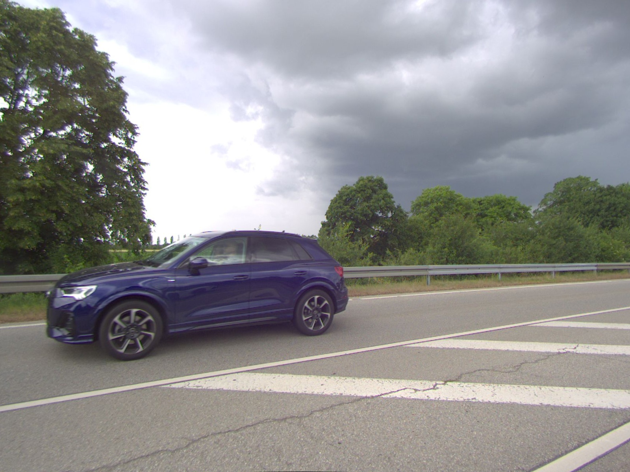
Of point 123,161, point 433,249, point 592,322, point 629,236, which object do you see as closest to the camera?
point 592,322

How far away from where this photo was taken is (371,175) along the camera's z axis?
42979 millimetres

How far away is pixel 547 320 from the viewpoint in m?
7.48

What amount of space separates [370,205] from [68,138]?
30249 millimetres

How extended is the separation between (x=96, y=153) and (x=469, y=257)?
1487 cm

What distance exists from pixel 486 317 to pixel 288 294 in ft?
13.7

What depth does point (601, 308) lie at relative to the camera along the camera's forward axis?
8946 millimetres

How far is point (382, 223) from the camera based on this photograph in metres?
45.3

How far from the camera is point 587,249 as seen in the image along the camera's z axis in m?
22.2

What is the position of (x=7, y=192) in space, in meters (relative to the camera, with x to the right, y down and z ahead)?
(-7.98, -1.09, 9.80)

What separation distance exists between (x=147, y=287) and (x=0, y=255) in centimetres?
856

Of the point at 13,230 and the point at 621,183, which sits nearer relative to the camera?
the point at 13,230

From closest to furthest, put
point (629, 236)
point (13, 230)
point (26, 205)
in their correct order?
point (26, 205) < point (13, 230) < point (629, 236)

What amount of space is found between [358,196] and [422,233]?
994 centimetres

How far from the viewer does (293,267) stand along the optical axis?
19.4 feet

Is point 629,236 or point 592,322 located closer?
point 592,322

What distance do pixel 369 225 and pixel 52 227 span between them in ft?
105

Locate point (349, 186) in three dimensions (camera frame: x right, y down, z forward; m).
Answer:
(3.54, -4.96, 40.49)

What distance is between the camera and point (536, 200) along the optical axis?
72980mm

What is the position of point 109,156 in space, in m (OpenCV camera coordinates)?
(-6.96, -2.58, 12.91)

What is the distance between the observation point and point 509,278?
15022 millimetres

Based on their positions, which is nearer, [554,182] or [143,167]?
[143,167]

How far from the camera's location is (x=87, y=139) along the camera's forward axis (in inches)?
505
